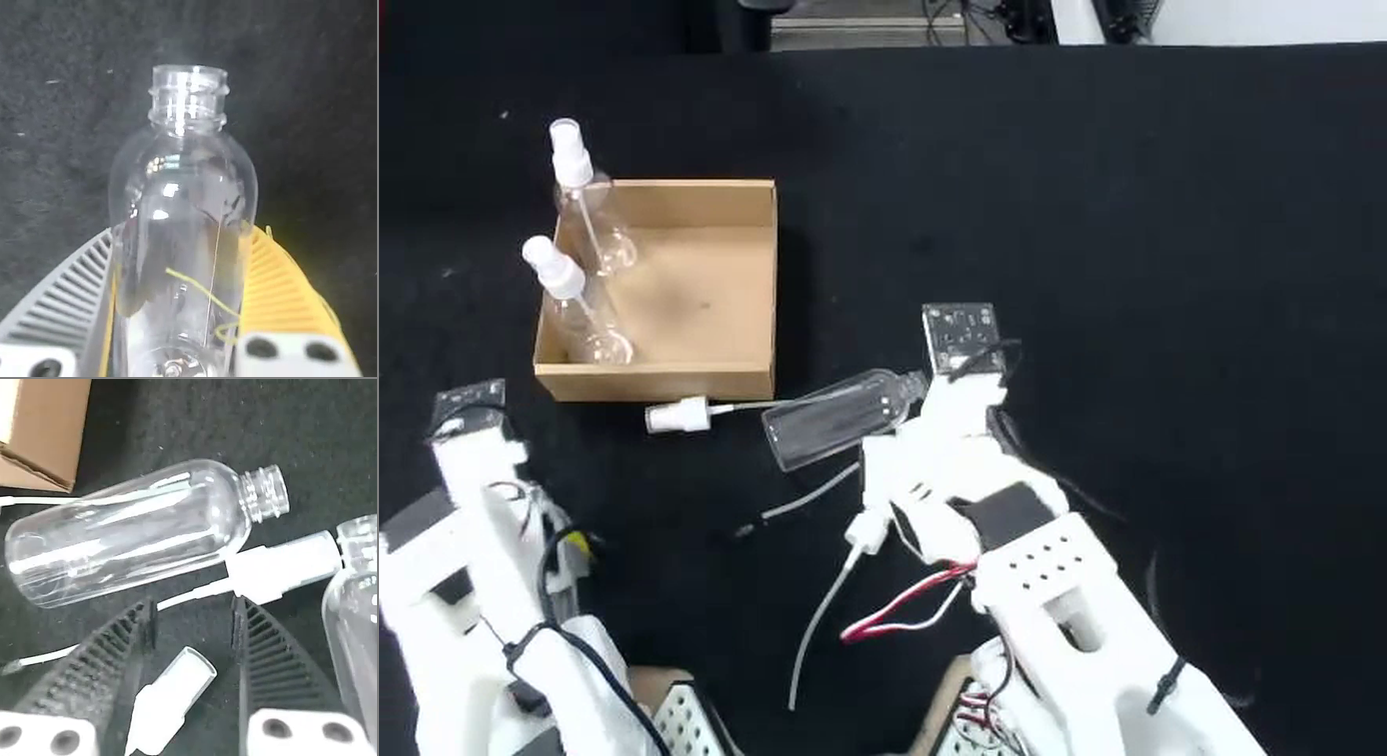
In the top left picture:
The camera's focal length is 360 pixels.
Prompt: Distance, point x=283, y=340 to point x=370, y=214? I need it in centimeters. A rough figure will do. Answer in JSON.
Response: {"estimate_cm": 7}

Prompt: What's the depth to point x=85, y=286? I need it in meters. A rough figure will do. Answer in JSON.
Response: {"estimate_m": 0.10}

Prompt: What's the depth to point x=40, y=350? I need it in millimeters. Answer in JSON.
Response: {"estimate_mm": 72}

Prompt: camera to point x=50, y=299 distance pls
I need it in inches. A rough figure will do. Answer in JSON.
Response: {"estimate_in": 4}

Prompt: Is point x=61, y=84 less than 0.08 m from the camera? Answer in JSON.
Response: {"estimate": false}

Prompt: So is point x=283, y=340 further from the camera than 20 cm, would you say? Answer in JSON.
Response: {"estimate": false}

